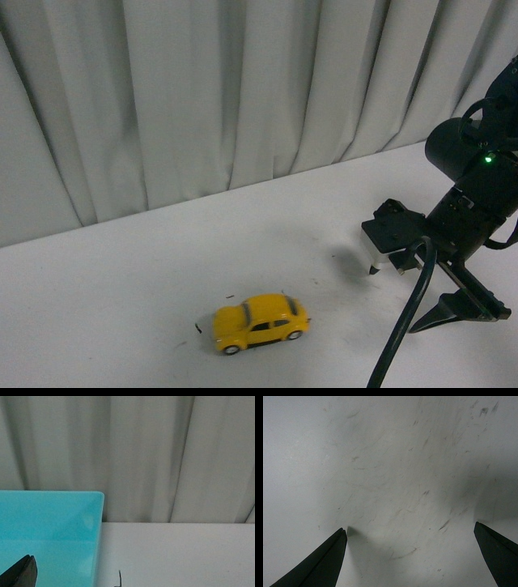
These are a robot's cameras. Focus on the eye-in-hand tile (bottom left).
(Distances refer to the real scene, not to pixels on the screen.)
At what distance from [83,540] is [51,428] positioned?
0.656 ft

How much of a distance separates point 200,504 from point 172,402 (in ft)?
0.677

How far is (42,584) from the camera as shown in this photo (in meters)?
0.403

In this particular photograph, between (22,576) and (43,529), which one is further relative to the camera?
(43,529)

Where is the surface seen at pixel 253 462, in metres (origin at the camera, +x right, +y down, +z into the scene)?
(0.218, -0.050, 0.482)

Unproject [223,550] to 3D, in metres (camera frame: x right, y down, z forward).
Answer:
(0.171, 0.107, 0.494)

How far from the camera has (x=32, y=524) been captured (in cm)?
47.0

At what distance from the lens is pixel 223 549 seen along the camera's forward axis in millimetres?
496

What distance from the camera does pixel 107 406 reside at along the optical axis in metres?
0.437

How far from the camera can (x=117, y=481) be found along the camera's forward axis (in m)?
0.500

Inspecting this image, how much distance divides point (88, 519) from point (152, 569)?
0.134 meters

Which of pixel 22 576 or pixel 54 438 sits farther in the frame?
pixel 54 438

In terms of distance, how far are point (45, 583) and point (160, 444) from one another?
28.7cm

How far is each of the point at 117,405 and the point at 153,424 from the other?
6.5 centimetres

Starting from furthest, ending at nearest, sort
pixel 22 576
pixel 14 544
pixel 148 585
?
pixel 14 544 → pixel 148 585 → pixel 22 576

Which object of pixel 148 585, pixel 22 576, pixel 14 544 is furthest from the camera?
pixel 14 544

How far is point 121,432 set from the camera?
17.48 inches

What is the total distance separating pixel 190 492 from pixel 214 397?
0.573 feet

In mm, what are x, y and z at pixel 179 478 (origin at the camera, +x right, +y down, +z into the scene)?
(94, -23, 500)

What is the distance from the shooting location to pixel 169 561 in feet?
1.525

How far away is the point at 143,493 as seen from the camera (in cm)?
52.1

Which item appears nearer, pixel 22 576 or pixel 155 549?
pixel 22 576

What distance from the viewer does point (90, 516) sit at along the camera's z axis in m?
0.465
